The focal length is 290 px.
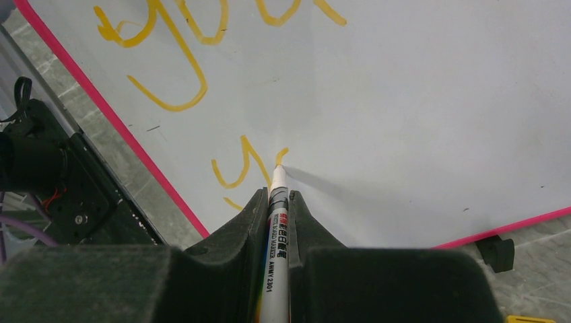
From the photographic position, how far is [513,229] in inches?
8.81

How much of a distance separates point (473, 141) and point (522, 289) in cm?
14.4

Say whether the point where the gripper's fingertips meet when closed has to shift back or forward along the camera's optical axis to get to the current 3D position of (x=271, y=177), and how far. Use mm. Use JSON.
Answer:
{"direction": "forward", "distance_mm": 45}

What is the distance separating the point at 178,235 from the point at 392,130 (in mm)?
247

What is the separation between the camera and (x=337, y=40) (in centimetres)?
15.1

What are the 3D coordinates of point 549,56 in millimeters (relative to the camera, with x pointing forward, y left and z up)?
(158, -141, 57)

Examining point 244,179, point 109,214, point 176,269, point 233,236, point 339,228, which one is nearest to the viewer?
point 176,269

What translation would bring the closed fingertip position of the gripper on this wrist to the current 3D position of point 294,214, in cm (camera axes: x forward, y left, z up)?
(-4.3, -0.7, -0.1)

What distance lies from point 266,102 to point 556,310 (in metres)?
0.27

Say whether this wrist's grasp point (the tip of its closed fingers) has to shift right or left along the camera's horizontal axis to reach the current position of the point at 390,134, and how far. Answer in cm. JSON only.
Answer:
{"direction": "right", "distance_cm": 6.8}

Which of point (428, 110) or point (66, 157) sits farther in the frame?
point (66, 157)

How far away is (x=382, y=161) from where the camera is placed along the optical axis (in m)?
0.19

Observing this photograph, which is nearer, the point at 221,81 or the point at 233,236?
the point at 233,236

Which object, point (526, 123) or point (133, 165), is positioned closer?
point (526, 123)

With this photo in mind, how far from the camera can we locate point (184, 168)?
0.617ft

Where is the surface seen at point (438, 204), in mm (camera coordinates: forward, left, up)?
(210, -107, -32)

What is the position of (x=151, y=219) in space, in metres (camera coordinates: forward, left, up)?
(0.323, 0.154, -0.065)

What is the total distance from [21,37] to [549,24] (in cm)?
59.3

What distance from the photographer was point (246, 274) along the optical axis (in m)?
0.07

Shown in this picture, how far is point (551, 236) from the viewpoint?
233 millimetres

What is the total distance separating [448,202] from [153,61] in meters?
0.21

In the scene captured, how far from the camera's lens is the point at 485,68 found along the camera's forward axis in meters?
0.16

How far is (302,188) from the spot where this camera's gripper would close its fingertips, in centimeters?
5.2

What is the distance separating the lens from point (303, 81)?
16.2 centimetres

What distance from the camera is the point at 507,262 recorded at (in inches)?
8.49

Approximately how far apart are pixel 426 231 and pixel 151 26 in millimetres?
225

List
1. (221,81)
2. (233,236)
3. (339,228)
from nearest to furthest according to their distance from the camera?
(233,236)
(221,81)
(339,228)
